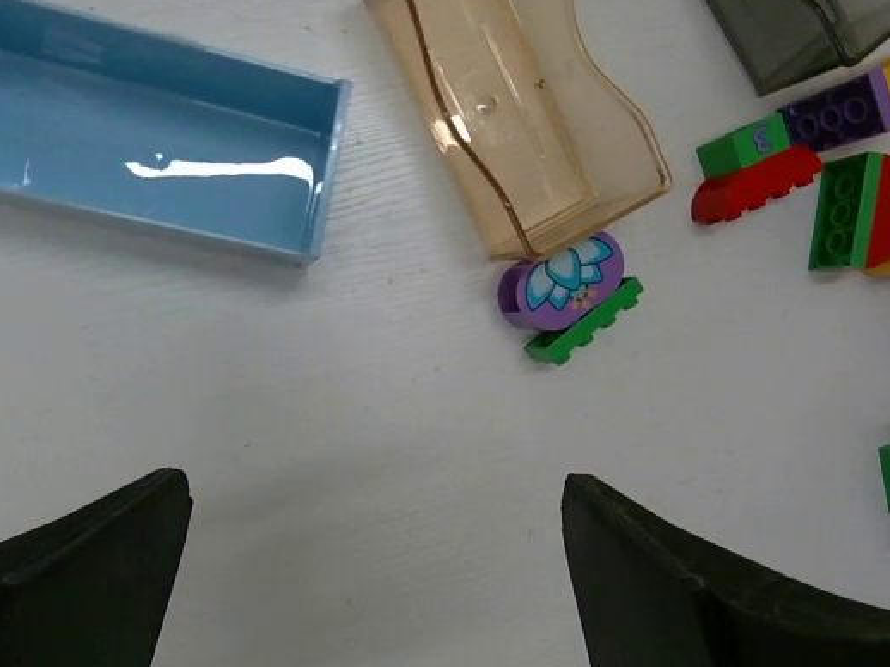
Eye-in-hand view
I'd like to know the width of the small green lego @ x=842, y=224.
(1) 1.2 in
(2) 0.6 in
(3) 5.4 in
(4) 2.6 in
1
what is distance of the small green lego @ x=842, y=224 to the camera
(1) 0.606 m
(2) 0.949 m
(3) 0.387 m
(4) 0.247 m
3
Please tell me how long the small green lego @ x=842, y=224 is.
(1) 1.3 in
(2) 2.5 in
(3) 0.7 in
2
